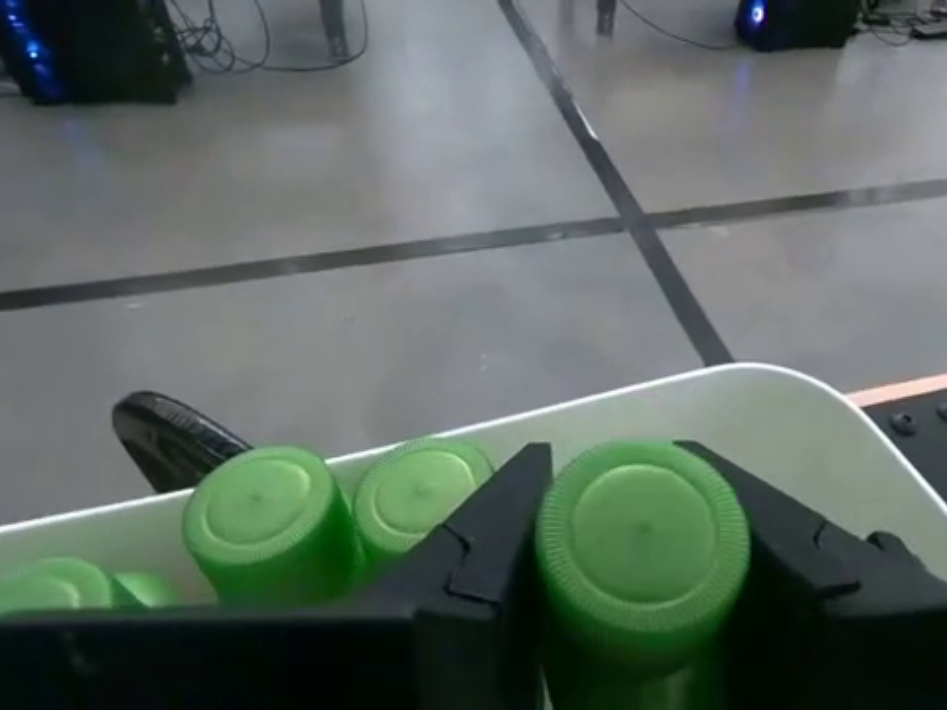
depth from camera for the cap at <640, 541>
7.1 centimetres.

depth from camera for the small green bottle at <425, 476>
10.0 centimetres.

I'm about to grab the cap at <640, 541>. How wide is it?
2.3 centimetres.

